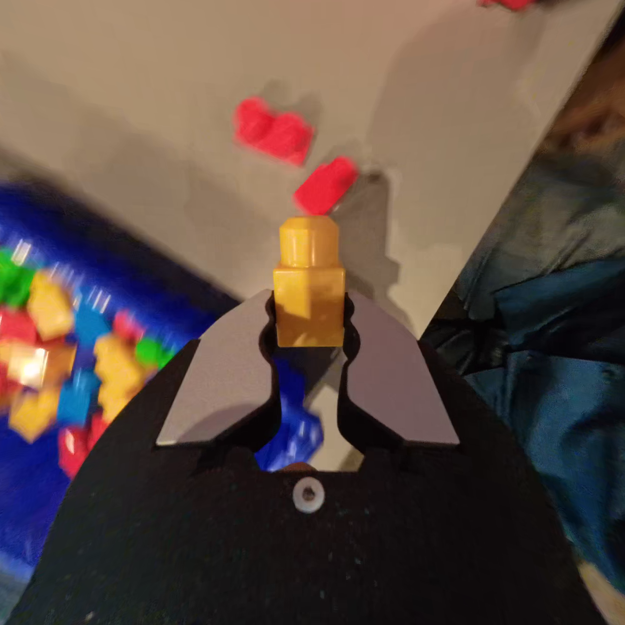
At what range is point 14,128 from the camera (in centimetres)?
26.0

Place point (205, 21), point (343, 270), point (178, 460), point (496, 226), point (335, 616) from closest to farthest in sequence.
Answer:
point (335, 616) < point (178, 460) < point (343, 270) < point (205, 21) < point (496, 226)

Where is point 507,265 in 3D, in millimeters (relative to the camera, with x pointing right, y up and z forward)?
(311, 75, 418)

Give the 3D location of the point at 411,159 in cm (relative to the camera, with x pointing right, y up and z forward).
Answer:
(9.4, 14.5, 25.0)

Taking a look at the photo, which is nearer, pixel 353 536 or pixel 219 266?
pixel 353 536

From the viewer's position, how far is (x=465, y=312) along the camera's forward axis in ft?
1.730

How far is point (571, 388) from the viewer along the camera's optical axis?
1.031 feet

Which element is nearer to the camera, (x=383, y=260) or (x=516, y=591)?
(x=516, y=591)

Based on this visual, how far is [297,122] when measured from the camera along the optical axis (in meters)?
0.216

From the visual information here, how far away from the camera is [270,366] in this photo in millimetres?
82

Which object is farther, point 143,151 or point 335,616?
point 143,151

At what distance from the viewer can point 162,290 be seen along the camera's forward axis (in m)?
0.266

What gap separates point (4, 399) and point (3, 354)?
64 millimetres

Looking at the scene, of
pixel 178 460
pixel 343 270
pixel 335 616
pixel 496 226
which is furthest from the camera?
pixel 496 226

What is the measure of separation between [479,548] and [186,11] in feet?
1.281

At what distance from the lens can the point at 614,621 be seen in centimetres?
117.3

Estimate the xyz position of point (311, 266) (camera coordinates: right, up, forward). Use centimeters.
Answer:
(0.0, 2.0, 11.5)

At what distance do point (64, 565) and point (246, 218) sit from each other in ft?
0.866

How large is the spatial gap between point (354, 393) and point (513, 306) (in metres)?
0.469

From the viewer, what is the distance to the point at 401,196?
10.09 inches

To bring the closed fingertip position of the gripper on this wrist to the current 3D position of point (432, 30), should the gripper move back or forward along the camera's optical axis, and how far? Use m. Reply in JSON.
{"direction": "forward", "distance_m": 0.086}

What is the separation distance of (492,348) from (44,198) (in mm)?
619

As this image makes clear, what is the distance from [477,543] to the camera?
4.3cm

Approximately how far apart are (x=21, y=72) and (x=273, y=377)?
15.89 inches

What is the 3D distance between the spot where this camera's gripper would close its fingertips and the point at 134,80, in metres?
0.288

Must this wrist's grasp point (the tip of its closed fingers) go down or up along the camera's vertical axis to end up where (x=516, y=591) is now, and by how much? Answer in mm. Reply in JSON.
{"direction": "down", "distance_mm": 51}

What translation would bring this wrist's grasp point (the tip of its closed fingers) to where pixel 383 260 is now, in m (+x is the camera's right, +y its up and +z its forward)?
(0.073, 0.043, 0.125)
